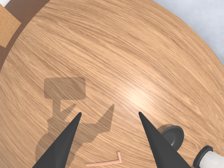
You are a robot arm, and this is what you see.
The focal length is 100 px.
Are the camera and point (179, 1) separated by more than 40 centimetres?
No.
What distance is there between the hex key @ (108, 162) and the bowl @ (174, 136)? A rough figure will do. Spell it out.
Sixteen centimetres.
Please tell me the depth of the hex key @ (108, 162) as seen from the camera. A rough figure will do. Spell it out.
Seventeen centimetres.
